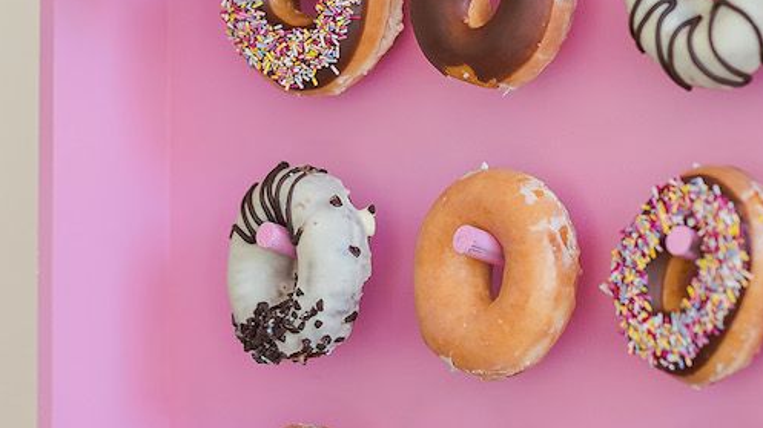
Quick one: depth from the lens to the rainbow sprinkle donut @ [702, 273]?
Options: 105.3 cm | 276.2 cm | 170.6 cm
105.3 cm
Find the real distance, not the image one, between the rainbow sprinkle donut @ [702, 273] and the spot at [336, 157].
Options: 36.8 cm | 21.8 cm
21.8 cm
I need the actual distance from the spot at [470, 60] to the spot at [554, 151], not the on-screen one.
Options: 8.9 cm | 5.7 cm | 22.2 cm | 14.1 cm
5.7 cm
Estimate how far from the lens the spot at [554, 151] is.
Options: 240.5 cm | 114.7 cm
114.7 cm
